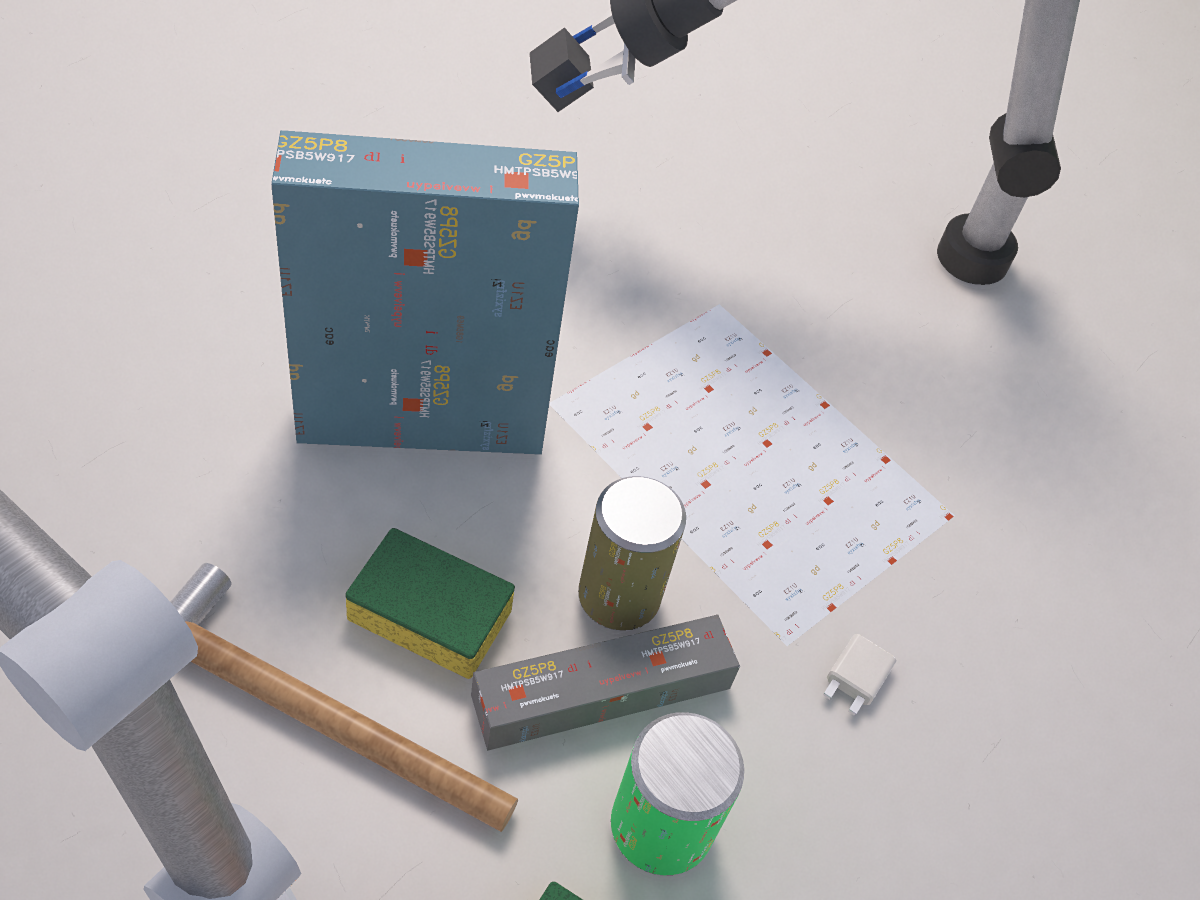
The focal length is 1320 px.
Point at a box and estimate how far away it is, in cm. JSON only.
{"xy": [422, 289], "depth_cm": 95.1}
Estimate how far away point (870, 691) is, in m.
1.002
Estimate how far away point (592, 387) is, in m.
1.169
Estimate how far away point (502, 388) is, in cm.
104.4
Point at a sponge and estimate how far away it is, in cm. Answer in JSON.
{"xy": [430, 602], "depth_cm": 97.6}
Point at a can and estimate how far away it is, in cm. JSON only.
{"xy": [630, 552], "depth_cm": 93.2}
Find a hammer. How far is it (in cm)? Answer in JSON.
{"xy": [332, 711], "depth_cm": 92.9}
